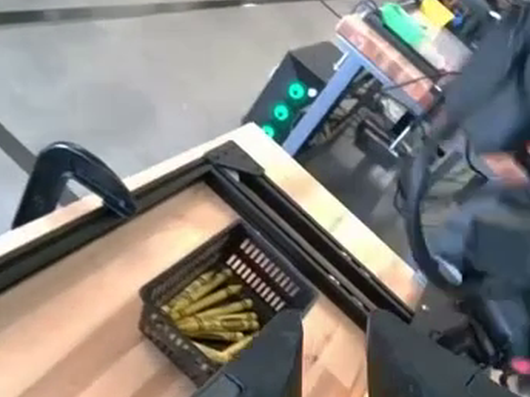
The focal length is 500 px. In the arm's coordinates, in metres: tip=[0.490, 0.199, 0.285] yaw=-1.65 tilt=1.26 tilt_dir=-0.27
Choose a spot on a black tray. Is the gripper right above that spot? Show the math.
Black tray: pixel (278, 290)
Where the gripper would land: below the image
Offset right in the image: about 0.122 m
Offset up in the image: about 0.287 m
Image right, in the arm's axes = (cos(yaw), sin(yaw)) = (cos(-1.65), sin(-1.65)) = (-0.079, -0.997)
Image up, in the arm's axes = (-sin(yaw), cos(yaw)) = (0.997, -0.079)
Move = offset right * image right + offset up * image up = 0.122 * (-0.079, -0.997) + 0.287 * (0.997, -0.079) = (0.277, -0.144) m
Goal = tip + move = (0.490, 0.199) + (0.277, -0.144) = (0.767, 0.055) m
Length of the move = sqrt(0.277^2 + (-0.144)^2) = 0.312 m
Lined up (within 0.02 m)? 0.312 >= 0.02, so no
